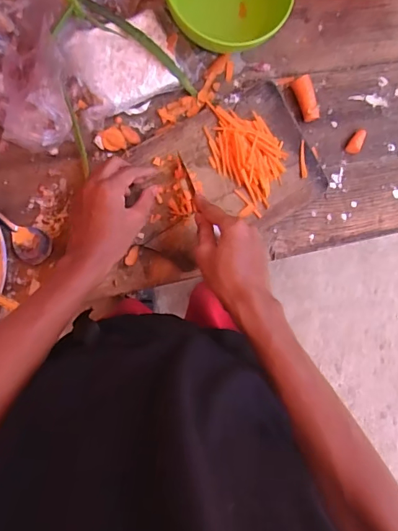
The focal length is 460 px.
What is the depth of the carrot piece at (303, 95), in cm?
59.7
